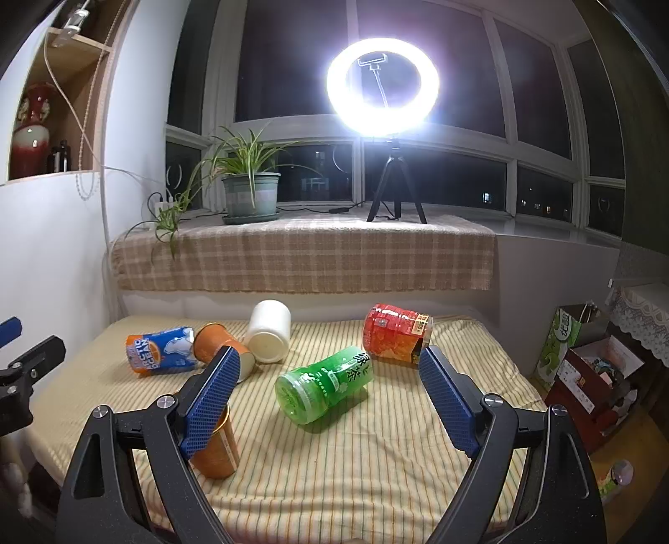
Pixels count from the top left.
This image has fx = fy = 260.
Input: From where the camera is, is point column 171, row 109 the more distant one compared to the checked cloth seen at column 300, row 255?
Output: yep
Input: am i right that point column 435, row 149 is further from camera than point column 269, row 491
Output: yep
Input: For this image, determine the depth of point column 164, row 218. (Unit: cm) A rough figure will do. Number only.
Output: 45
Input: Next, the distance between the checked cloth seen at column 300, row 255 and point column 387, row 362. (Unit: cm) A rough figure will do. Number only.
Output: 25
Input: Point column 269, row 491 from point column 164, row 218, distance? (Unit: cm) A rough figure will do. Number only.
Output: 52
